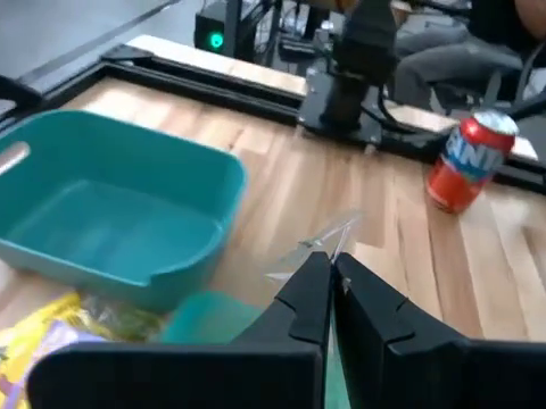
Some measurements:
how long the red can located at [480, 143] in real life
Give it in millimeters.
about 127mm

Jaw opening for the red can located at [480, 143] in millimeters?
about 65mm

Report the point-to-point distance between the red can located at [480, 143] and the teal tray located at [104, 210]. Give it in millimeters.
about 406mm

